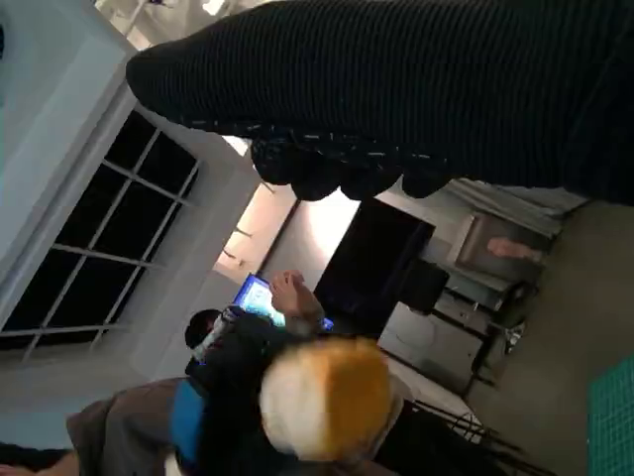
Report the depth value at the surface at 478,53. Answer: 6.0 centimetres.
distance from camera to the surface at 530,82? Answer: 5.7 centimetres.
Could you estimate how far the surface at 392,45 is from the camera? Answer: 6.5 centimetres.
